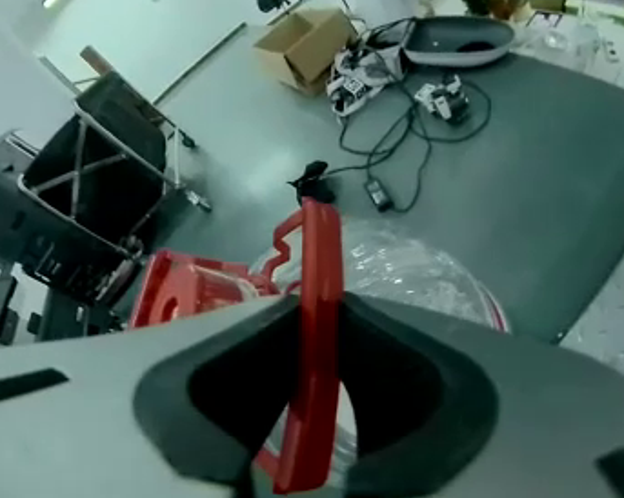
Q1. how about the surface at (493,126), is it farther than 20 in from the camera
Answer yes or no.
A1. Yes

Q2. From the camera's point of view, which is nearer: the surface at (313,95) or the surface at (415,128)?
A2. The surface at (415,128)

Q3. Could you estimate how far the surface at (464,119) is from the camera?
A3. 30 in

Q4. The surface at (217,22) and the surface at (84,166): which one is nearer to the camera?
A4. The surface at (84,166)

